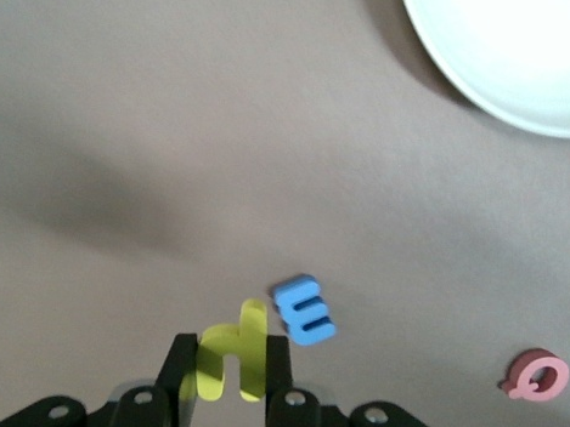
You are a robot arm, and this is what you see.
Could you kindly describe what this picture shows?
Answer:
A black gripper is at a yellow letter-shaped piece on a plain greyish surface, with other colourful letter shapes and part of a pale round dish nearby.
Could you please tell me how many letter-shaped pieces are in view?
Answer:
There are three letter-shaped pieces in view.
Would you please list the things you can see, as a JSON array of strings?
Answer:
["yellow letter-shaped piece", "blue letter-shaped piece", "pinkish-red letter-shaped piece", "pale round dish", "black gripper fingers"]
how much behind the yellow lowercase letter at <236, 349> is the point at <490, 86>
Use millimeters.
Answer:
Estimated 74 millimeters.
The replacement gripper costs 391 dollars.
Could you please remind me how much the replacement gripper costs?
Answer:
391 dollars
